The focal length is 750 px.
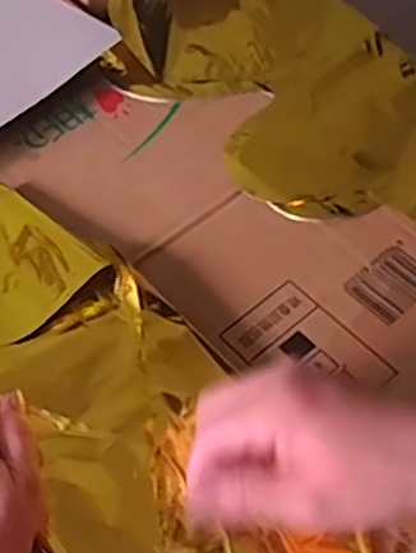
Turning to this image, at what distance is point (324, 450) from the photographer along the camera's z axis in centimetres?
32.4

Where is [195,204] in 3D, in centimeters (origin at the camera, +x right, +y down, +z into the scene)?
(-1.0, -5.1, 53.5)

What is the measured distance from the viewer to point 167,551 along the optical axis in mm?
392

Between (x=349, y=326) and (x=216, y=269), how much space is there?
0.093 metres

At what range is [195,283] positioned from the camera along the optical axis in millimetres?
493

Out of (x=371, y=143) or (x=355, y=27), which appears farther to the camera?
(x=355, y=27)

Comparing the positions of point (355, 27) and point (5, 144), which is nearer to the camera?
point (5, 144)

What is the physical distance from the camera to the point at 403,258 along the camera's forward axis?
0.525 metres

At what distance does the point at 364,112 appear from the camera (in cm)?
59.5

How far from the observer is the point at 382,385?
0.469 m

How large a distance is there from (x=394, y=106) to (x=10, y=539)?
0.428 meters

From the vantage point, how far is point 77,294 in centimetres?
48.2

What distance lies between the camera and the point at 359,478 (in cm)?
32.2

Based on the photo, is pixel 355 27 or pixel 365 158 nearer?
pixel 365 158

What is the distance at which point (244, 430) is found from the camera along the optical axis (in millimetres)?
341

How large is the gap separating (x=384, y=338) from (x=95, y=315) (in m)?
0.184

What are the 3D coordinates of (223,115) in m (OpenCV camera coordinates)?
(0.011, -0.125, 0.594)

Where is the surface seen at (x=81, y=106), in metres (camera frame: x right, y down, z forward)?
(-0.102, -0.136, 0.597)

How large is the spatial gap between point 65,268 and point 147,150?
130 mm

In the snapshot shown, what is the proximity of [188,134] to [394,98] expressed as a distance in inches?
6.46

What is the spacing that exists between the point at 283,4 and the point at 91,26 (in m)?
0.176
